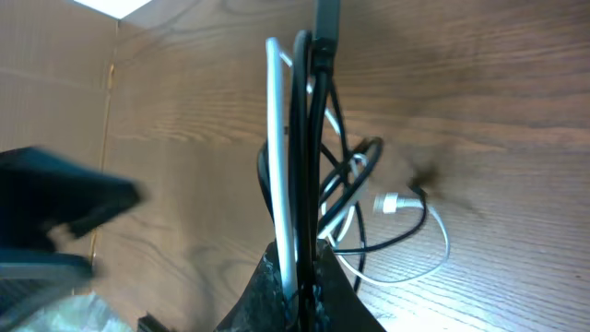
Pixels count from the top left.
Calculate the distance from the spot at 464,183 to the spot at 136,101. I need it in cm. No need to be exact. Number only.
75

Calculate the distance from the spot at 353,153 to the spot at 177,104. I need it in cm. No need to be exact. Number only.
44

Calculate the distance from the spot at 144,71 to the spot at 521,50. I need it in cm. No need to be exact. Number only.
76

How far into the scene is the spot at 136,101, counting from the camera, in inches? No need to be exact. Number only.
30

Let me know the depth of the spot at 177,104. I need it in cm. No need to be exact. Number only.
63

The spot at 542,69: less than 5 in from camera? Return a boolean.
false

